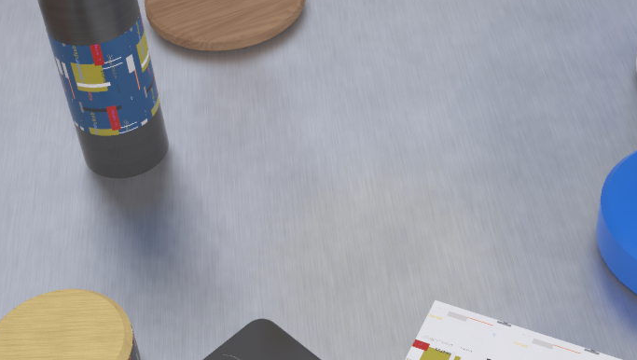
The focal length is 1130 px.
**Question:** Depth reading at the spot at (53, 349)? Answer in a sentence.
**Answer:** The z-distance from the camera to the spot at (53, 349) is 63.2 cm.

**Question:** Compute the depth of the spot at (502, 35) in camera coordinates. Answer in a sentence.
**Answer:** The spot at (502, 35) lies at roughly 85.9 cm from the camera.

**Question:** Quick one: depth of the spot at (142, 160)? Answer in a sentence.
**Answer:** The distance between the lens and the spot at (142, 160) is 77.2 cm.

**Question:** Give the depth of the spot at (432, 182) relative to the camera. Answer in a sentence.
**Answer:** The scene depth at the spot at (432, 182) is 75.3 cm.

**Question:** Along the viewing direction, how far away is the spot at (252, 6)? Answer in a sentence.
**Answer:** The range from the camera to the spot at (252, 6) is 88.5 cm.

